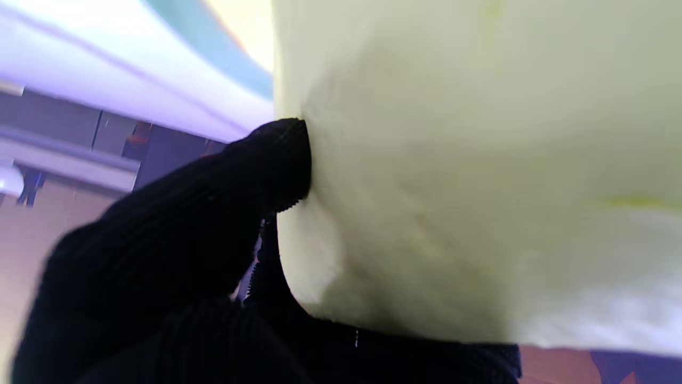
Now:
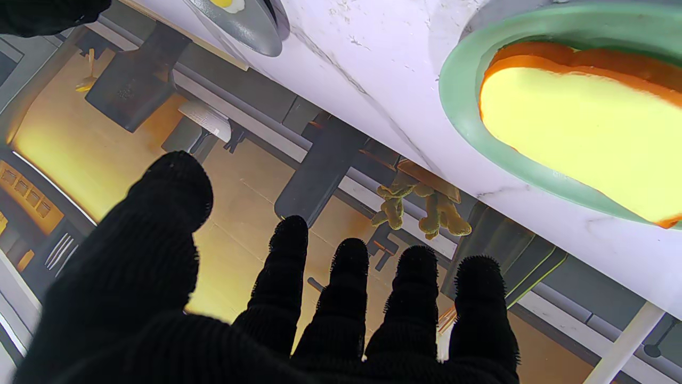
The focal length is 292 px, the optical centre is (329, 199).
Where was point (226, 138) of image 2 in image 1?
[18, 189]
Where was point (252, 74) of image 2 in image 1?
[34, 98]
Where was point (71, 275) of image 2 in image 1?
on the gripper
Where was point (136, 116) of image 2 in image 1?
out of view
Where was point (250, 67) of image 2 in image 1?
[28, 90]
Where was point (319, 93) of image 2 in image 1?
[111, 94]
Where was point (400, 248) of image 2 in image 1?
hidden
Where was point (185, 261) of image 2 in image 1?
on the gripper
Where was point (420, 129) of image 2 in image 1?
[232, 104]
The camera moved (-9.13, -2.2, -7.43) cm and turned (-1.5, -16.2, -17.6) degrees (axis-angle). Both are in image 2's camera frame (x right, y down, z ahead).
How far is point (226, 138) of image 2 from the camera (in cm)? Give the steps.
In image 1: (18, 189)
Lens distortion: too large to triangulate
Estimated depth ≈ 62.9 cm
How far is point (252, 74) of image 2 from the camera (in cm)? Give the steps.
In image 1: (34, 98)
Lens distortion: too large to triangulate
Estimated depth ≈ 63.2 cm
